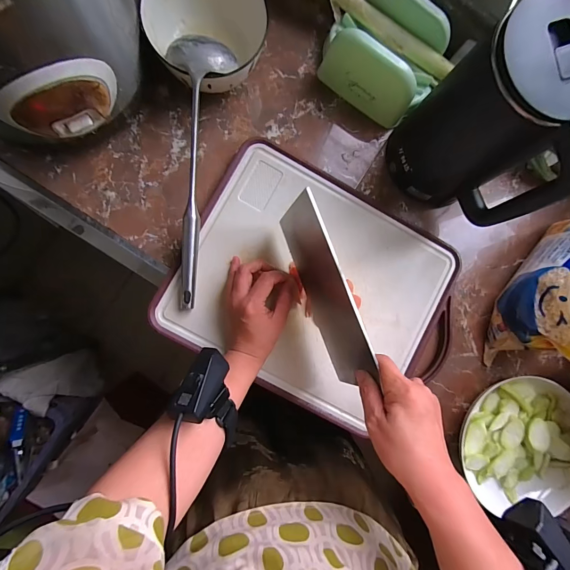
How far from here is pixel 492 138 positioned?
38.3 cm

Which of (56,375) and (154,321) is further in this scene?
(56,375)

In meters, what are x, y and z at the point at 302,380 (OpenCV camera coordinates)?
(0.024, 0.132, 0.443)

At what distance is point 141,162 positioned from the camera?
1.475 feet

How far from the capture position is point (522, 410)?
0.468 m

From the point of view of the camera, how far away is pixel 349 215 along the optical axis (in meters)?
0.459

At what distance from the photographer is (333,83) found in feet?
1.541

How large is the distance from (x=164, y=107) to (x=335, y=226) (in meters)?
0.297

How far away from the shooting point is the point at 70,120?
36.5 cm

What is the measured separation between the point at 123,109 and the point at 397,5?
386 mm

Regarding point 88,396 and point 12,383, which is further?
point 88,396

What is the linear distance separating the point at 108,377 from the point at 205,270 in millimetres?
1021

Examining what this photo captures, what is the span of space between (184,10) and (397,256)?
0.444 m

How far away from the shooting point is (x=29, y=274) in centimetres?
119.3

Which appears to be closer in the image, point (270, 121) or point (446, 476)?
point (446, 476)

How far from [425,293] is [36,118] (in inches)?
20.52

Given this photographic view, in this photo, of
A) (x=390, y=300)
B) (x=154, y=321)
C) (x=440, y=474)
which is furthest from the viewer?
(x=390, y=300)

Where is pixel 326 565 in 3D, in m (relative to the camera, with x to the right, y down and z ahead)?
(0.035, 0.238, 0.274)

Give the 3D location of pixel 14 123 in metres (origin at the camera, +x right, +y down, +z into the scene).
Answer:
(-0.287, -0.172, 0.342)

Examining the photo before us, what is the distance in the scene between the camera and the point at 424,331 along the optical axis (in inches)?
18.38

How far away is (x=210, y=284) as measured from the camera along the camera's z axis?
0.429m

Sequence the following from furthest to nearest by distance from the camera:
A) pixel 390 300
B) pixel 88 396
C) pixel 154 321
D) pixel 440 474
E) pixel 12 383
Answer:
1. pixel 88 396
2. pixel 12 383
3. pixel 390 300
4. pixel 154 321
5. pixel 440 474

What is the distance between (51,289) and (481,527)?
1481 mm
